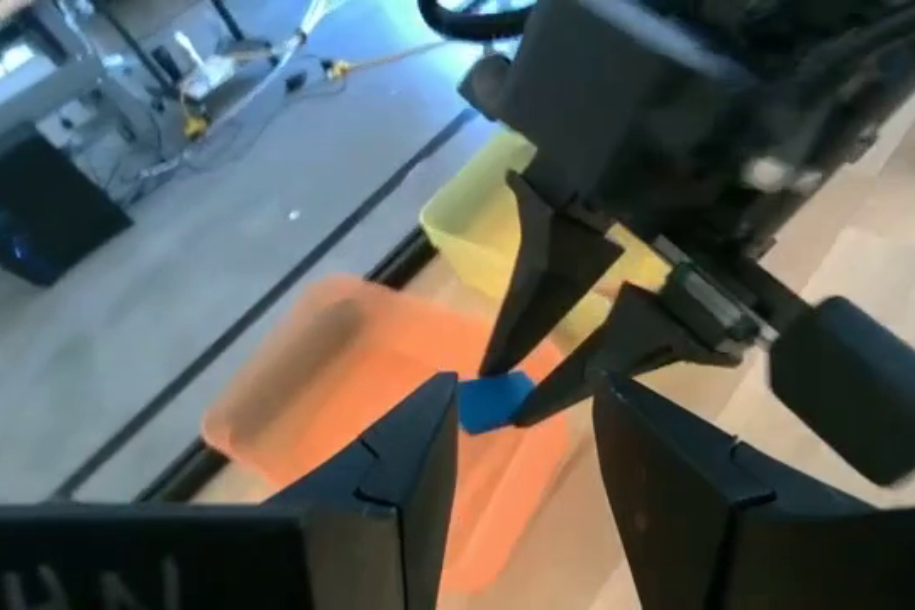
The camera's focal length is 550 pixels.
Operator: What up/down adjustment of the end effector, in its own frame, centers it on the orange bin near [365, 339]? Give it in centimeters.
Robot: Shift 10.4 centimeters down.
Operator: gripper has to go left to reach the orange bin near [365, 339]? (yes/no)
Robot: Yes.
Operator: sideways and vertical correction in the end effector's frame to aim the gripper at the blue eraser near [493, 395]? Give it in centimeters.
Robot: It's 0.3 centimeters left and 4.9 centimeters down.
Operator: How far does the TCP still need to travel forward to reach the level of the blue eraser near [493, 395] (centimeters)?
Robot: It's 9.4 centimeters.
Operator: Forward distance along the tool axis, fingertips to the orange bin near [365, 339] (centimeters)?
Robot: It's 28.1 centimeters.
